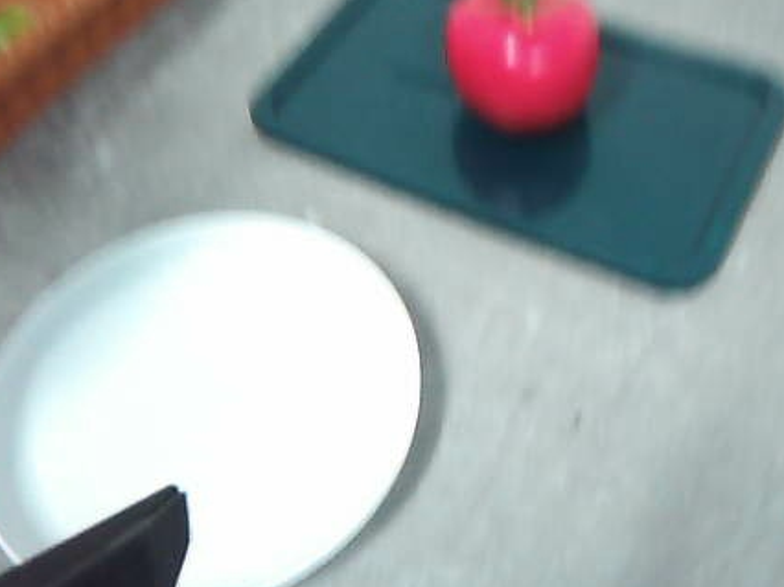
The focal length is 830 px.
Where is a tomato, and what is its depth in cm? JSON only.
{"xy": [521, 28], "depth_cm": 39.2}
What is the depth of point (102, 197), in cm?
43.0
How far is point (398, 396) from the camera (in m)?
0.358
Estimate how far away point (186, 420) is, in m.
0.361
